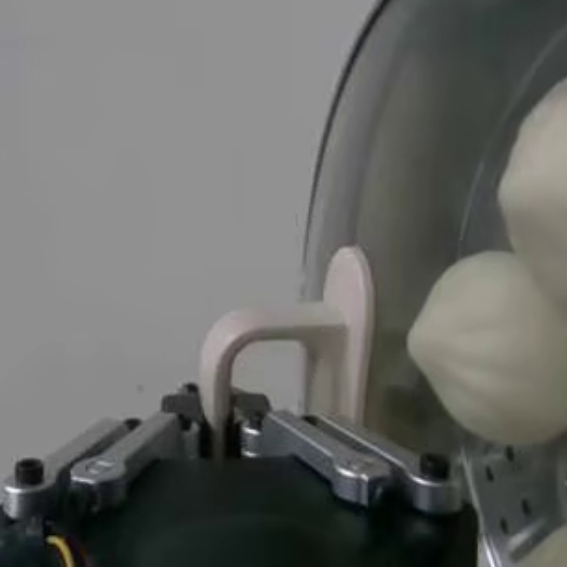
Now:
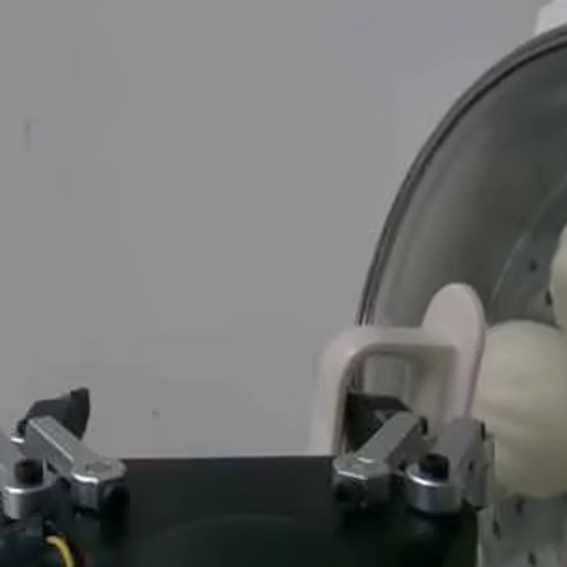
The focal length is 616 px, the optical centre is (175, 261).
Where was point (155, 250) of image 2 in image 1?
[114, 219]
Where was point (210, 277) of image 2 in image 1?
[177, 240]
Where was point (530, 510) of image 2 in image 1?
[520, 456]
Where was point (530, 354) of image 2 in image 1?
[496, 292]
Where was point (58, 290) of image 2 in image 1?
[18, 275]
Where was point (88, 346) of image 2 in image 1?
[58, 329]
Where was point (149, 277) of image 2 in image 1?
[112, 249]
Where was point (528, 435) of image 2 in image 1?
[501, 384]
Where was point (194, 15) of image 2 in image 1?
out of view
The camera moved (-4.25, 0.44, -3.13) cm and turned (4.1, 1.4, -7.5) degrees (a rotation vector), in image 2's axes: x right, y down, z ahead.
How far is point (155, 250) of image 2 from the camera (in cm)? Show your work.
Match in image 1: (114, 219)
Lens distortion: small
Without the rotation = (114, 219) rotated by (-4.1, -1.4, 7.5) degrees = (102, 254)
Parallax in x = 102 - 155 = -53 px
Pixels from centre = 102 - 175 = -73 px
Depth = (focal length × move right - pixels from centre × move ahead) / parallax = (616 × (-4.25) - (-73) × (-3.13)) / (-53) = (-2618 - 228.49) / (-53) = -2846.49 / (-53) = 53.7 cm
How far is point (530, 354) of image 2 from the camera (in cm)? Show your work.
Match in image 1: (496, 292)
Lens distortion: small
Without the rotation = (496, 292) rotated by (-4.1, -1.4, 7.5) degrees = (470, 376)
Parallax in x = 470 - 530 = -60 px
Pixels from centre = 470 - 175 = 295 px
Depth = (focal length × move right - pixels from centre × move ahead) / parallax = (616 × (-4.25) - 295 × (-3.13)) / (-60) = (-2618 - (-923.35)) / (-60) = -1694.65 / (-60) = 28.2 cm
